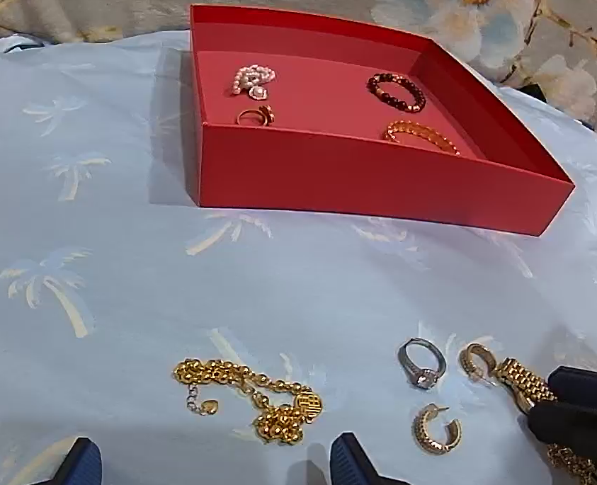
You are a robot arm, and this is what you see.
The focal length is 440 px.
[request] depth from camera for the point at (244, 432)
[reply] Close to 0.127 m.
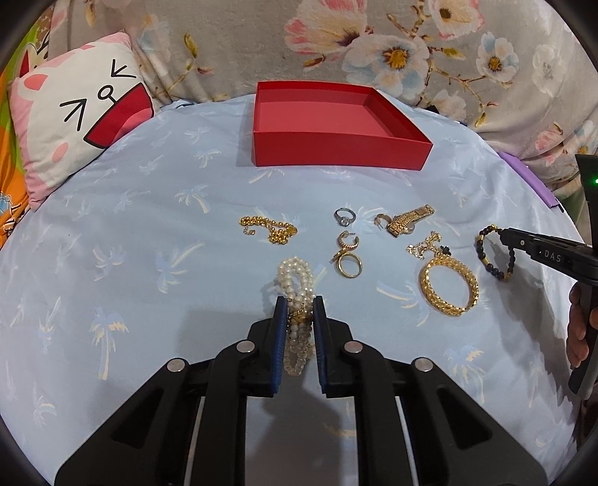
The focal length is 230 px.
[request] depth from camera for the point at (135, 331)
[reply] Close to 0.122 m.
